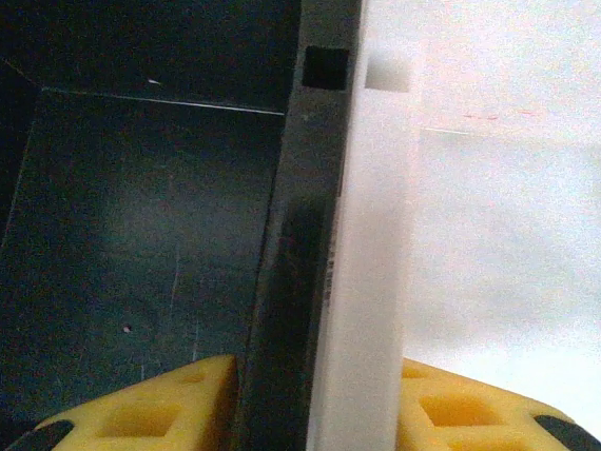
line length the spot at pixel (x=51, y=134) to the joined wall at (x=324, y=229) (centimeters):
13.1
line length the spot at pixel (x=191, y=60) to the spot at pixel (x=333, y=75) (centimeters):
7.3
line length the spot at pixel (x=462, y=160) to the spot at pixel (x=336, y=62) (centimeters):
8.3
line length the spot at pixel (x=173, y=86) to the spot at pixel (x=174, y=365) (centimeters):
9.4
